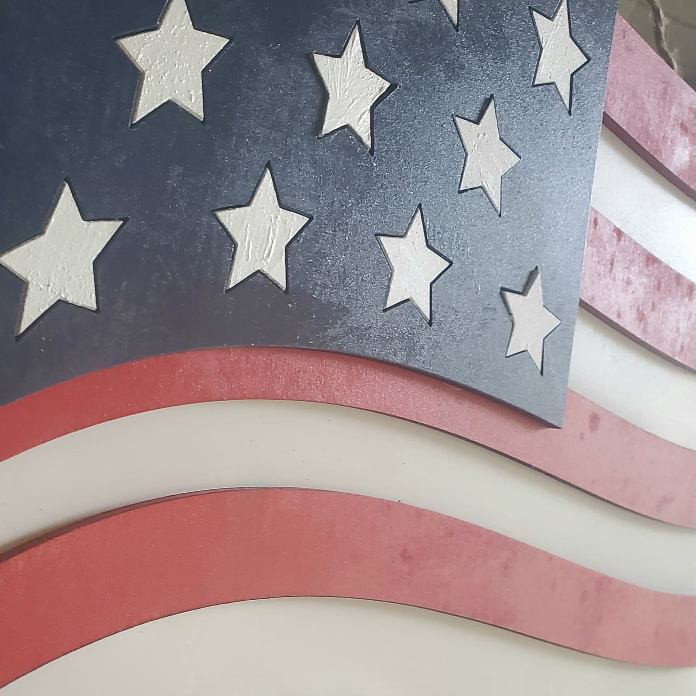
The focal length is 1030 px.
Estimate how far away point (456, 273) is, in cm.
38.5
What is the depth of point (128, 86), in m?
0.31
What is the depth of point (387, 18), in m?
0.36
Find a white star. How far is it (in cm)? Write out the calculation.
Position in the image: (351, 89)
Opposite edges: (355, 23), (369, 149)
Apparent span = √((369 − 355)² + (149 − 23)²) = 127 px
Real span ≈ 4.3 cm
Distance = focal length × real span / apparent span = 1030 × 4.3 / 127 = 34.9 cm
